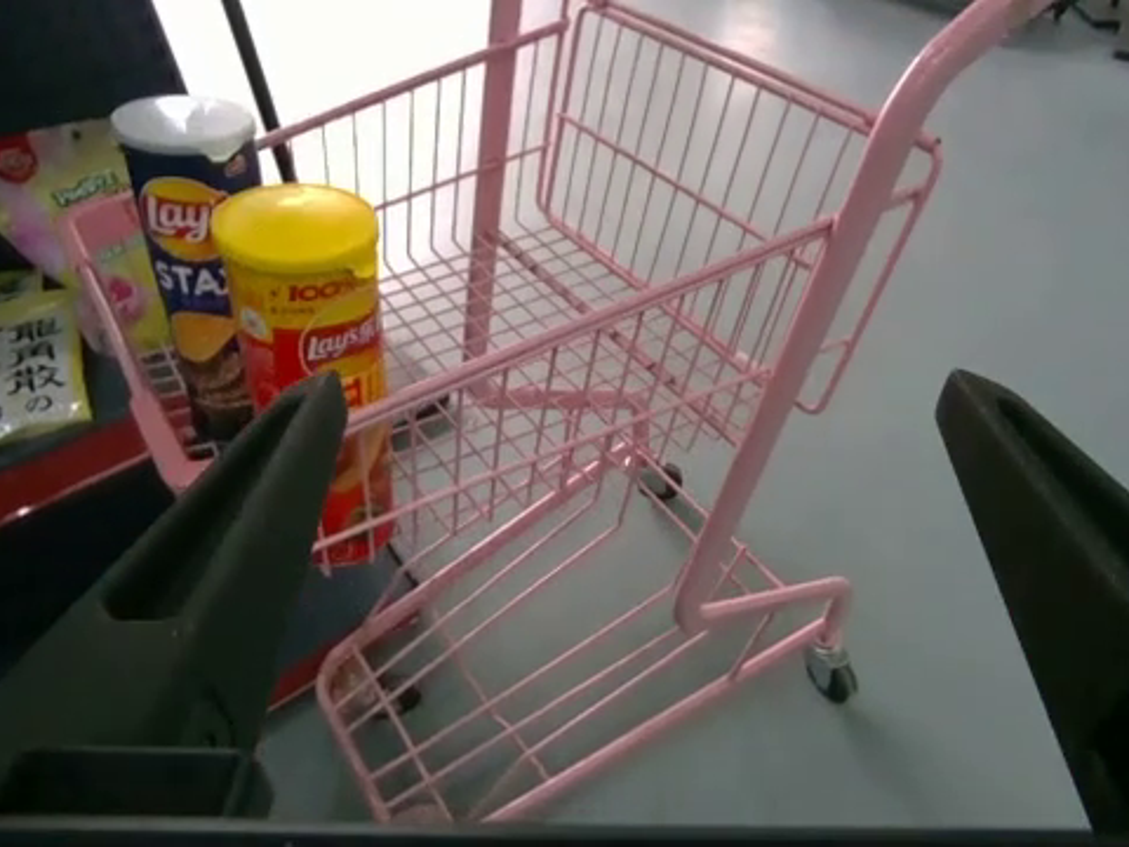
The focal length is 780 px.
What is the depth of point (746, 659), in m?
1.02
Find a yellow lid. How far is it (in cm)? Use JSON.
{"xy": [290, 227], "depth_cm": 30.9}
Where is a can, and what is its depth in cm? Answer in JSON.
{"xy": [182, 132], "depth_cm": 38.5}
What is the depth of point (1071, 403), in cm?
141.5
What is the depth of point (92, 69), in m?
0.77
